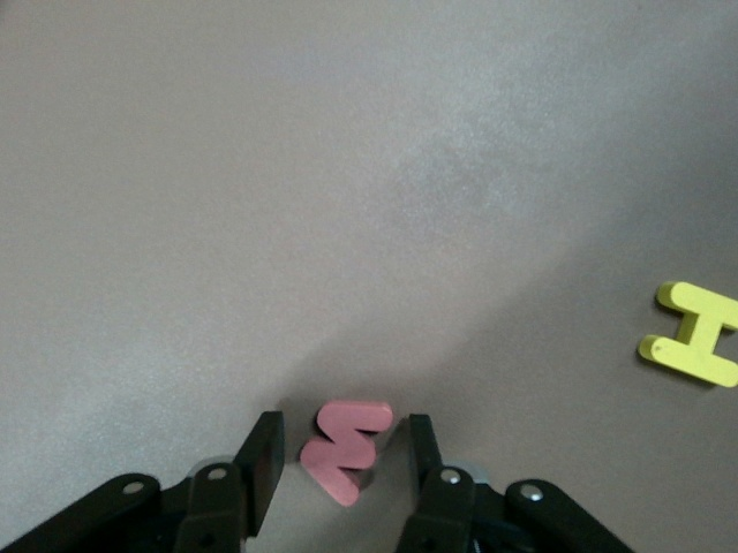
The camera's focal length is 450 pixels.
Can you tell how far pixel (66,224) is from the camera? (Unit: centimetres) 16.1 cm
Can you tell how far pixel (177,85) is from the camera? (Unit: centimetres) 16.3 cm
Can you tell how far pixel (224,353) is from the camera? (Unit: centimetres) 15.8 cm
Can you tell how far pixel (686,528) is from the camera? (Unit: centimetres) 15.5 cm
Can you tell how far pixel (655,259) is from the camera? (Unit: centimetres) 16.0 cm
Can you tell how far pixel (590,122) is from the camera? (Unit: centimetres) 16.2 cm
